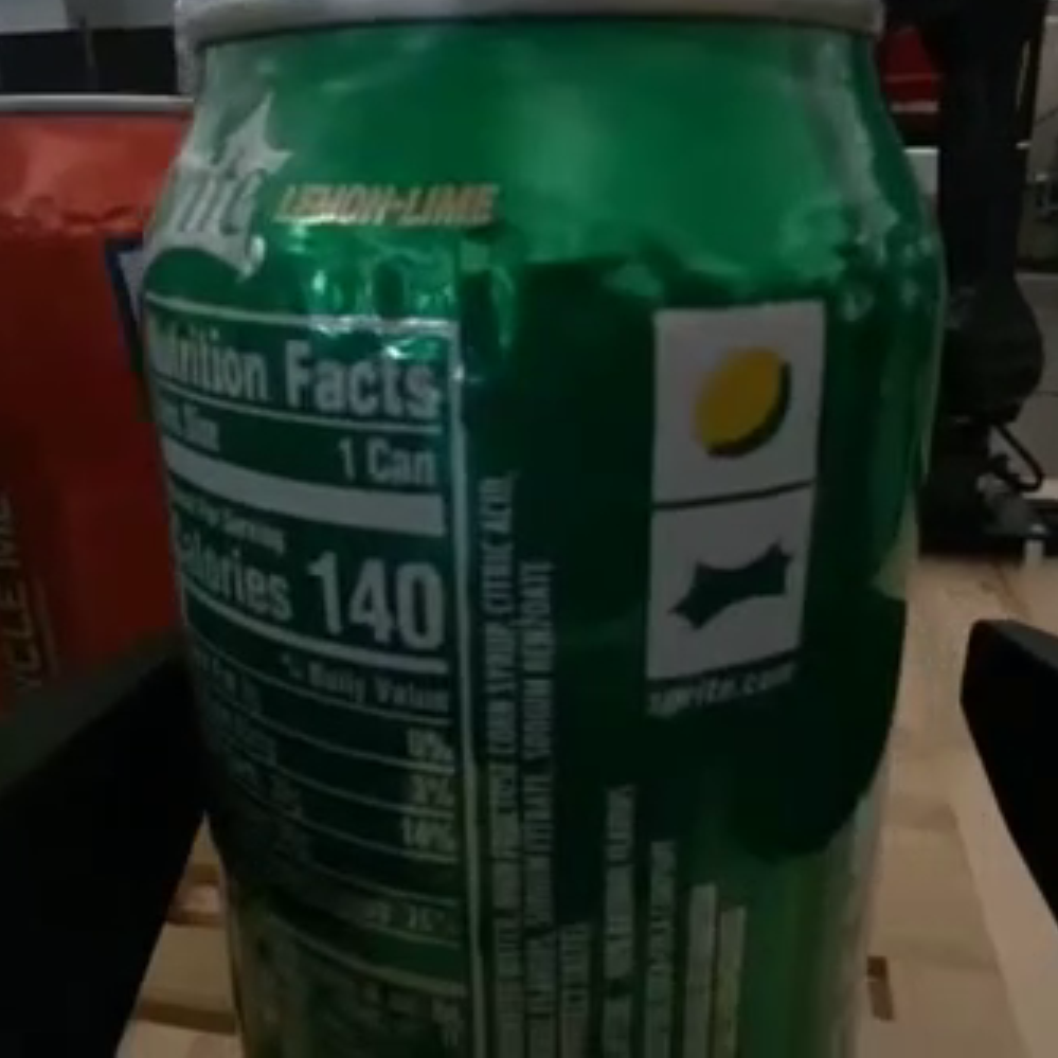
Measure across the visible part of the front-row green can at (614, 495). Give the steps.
Real size ≈ 5.8 cm
Edges: (169, 495), (916, 495)
Apparent size = 916 - 169 = 747 px
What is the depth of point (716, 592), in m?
0.072
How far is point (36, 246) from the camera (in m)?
0.152
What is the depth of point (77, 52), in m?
4.683
